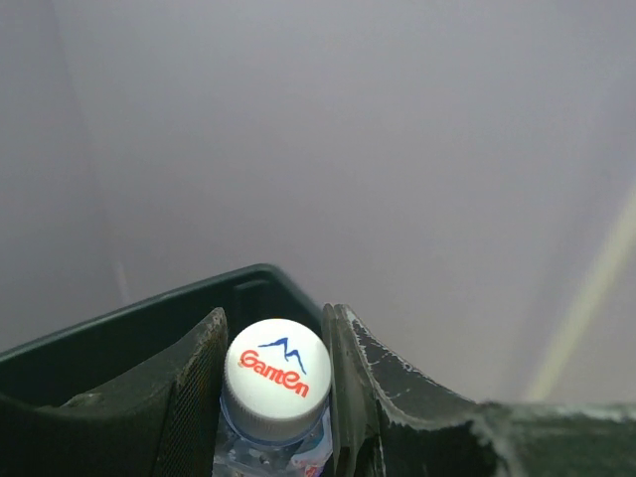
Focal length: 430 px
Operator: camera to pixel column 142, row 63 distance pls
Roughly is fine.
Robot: 0.51 metres.
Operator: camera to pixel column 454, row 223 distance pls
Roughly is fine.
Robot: 0.54 metres.
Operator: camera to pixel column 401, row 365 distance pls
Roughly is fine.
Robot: 0.09 metres.
